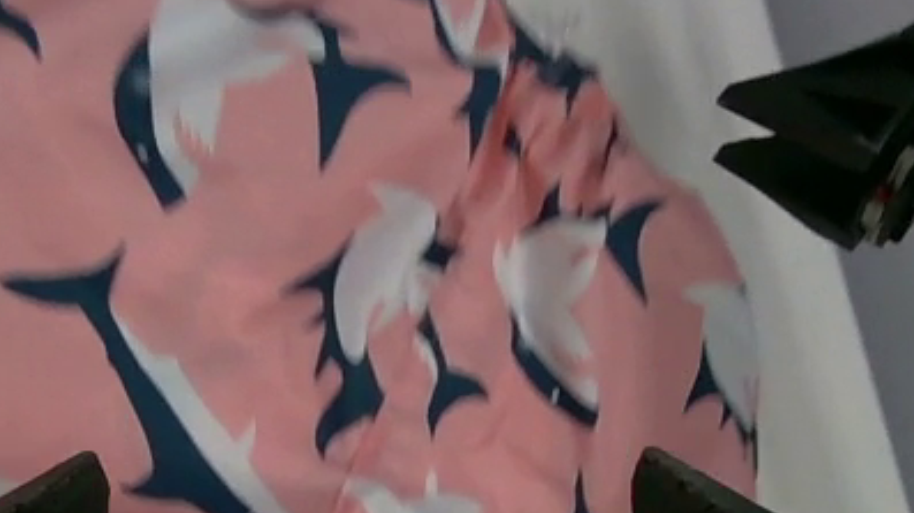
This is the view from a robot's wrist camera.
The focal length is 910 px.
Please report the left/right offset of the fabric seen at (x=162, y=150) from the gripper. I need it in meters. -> Best guess: 0.083 meters left.
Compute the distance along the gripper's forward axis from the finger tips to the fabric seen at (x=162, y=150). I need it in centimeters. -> Estimated 21.0 centimeters.
